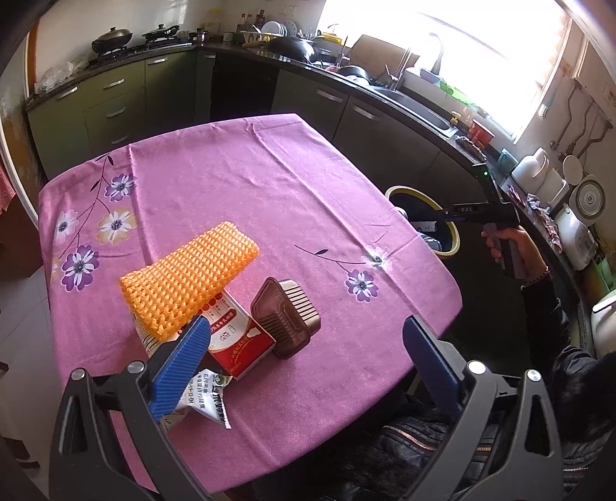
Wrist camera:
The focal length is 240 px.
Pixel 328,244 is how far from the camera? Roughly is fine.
34cm.
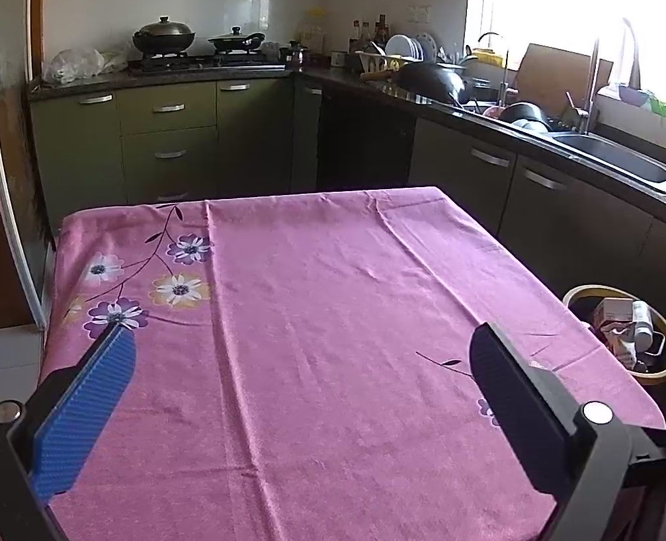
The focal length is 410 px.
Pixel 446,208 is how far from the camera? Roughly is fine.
67cm.
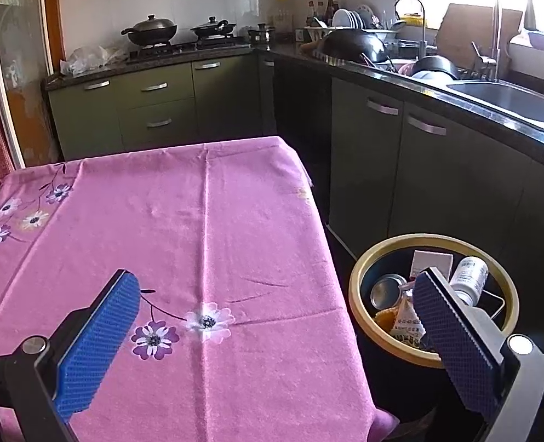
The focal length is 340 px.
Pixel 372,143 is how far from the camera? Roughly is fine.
100cm.
